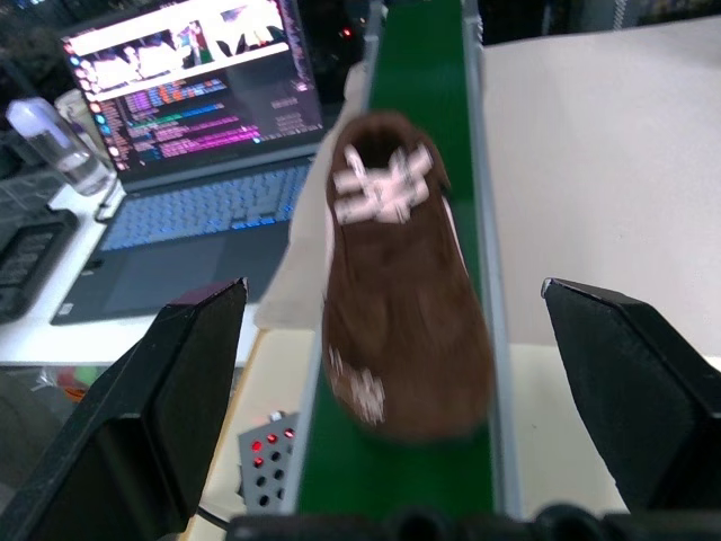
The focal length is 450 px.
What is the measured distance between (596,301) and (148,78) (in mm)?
622

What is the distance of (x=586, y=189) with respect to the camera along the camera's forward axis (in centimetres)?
32.2

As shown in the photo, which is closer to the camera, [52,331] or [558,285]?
[558,285]

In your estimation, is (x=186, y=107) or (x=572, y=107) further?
(x=186, y=107)

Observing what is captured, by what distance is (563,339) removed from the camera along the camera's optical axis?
9.9 cm

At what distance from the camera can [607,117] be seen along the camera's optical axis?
36.7 centimetres

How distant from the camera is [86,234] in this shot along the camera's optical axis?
59.9 centimetres

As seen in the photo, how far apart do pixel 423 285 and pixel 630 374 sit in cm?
9.3

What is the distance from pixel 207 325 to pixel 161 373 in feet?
0.053

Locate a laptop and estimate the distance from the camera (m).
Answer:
(192,169), 0.603 m

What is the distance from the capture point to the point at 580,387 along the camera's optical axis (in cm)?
9.1

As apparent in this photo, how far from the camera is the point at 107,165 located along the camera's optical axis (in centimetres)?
68.2

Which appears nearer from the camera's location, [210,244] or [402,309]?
[402,309]

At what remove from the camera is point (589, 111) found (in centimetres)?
37.8

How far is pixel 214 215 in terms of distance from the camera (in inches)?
21.42

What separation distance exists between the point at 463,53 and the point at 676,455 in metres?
0.311

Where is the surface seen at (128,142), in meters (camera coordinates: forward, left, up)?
(0.601, 0.313, 0.177)

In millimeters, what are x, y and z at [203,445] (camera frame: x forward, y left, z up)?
(77, 27, -30)
